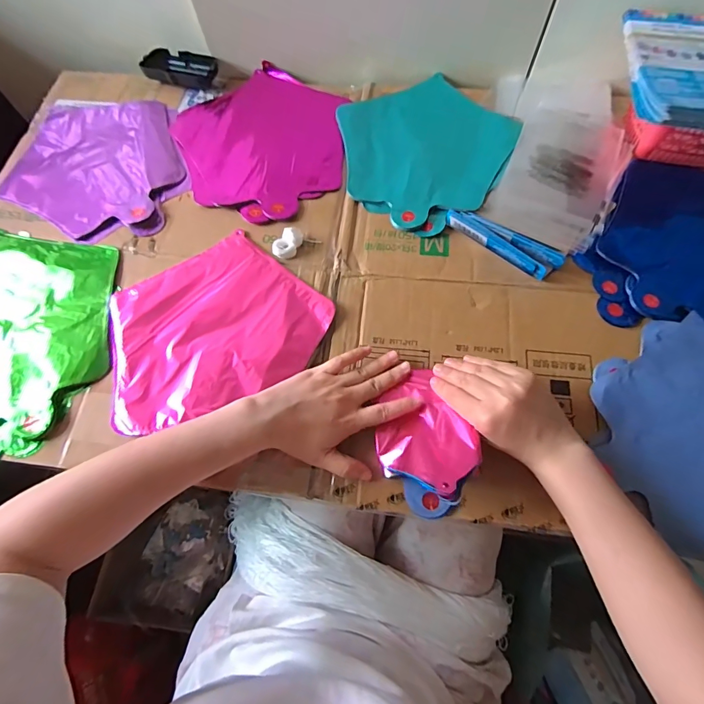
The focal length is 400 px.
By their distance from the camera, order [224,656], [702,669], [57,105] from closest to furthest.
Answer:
[702,669] → [224,656] → [57,105]

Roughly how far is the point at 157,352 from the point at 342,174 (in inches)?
12.42

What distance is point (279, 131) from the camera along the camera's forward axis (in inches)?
21.82

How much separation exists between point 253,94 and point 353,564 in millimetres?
655

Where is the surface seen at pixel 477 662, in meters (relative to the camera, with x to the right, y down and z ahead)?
(0.143, 0.352, 0.458)

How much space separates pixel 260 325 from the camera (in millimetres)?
436

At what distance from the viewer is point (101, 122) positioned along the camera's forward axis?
579 millimetres

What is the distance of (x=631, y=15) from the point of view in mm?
483

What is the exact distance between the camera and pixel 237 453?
1.123 feet

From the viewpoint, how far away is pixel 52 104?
1.998ft

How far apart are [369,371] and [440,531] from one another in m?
0.224

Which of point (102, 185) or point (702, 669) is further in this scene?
point (102, 185)

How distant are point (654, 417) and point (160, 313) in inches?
20.45

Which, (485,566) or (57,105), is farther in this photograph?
(57,105)

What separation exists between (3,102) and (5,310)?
2.248ft

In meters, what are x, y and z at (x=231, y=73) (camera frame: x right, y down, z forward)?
(-0.181, -0.417, 0.606)

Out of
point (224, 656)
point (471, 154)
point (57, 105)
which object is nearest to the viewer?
point (224, 656)

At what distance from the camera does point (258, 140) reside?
21.72 inches

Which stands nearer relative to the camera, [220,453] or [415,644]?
[220,453]

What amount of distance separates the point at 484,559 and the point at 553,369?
9.41 inches

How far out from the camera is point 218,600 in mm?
500

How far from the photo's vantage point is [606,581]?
313mm

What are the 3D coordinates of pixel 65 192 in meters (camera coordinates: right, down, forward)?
(-0.376, -0.209, 0.529)
